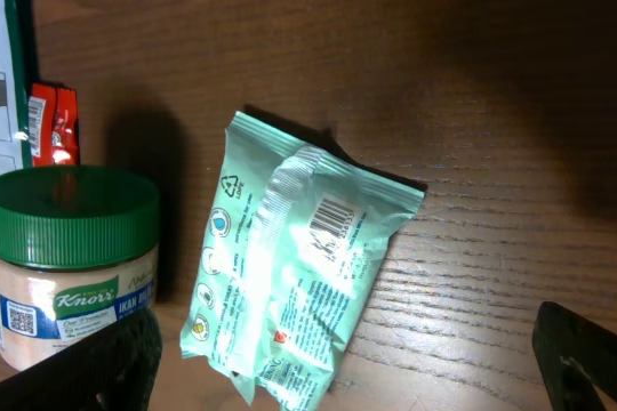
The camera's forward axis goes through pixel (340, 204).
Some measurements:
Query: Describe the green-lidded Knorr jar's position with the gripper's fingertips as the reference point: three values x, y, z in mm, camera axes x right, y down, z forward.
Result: -107, -30, 52
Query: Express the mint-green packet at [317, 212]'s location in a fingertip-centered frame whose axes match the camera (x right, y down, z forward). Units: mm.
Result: -9, -31, 47
